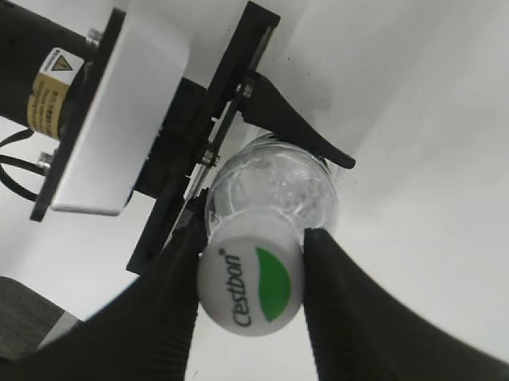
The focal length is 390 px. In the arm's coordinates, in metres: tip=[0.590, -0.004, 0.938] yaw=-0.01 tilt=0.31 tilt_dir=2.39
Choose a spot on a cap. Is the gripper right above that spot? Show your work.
Cap: pixel (250, 279)
Where the gripper would land: (252, 257)
Error right in the image ≈ 0.003 m
Error up in the image ≈ 0.003 m
Image right, in the arm's axes = (cos(yaw), sin(yaw)) = (cos(-0.01), sin(-0.01)) = (1.000, -0.010)
Image up, in the arm's axes = (-sin(yaw), cos(yaw)) = (0.010, 1.000)
Move = error right × image right + error up × image up = 0.003 × (1.000, -0.010) + 0.003 × (0.010, 1.000) = (0.003, 0.003) m
Goal = tip + move = (0.590, -0.004) + (0.003, 0.003) = (0.593, -0.001) m
Length of the move = √(0.003² + 0.003²) = 0.004 m
Lined up (within 0.02 m)? 0.004 < 0.02, so yes
